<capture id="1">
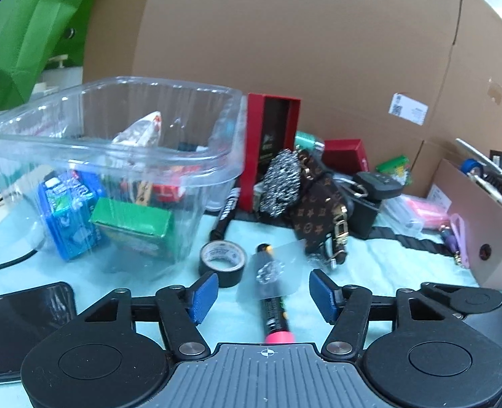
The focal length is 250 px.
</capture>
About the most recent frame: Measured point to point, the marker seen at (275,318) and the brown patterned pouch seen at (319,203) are 136 mm apart.
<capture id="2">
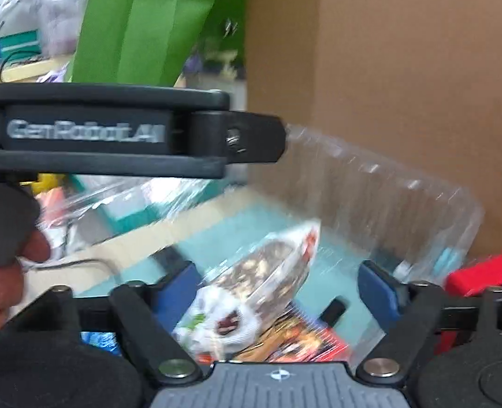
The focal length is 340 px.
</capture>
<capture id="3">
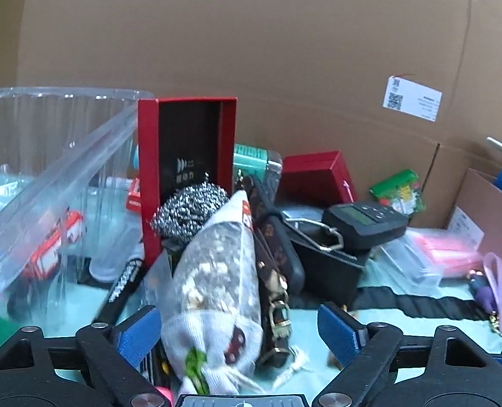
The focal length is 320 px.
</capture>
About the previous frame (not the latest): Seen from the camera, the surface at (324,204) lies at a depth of 365 mm.
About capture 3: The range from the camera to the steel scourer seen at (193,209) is 223 mm.
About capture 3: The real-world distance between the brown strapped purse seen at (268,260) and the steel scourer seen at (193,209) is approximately 68 mm.
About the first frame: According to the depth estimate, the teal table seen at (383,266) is 255 mm from the camera.
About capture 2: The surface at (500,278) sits 144 mm from the camera.
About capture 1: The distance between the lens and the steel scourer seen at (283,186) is 275 mm.
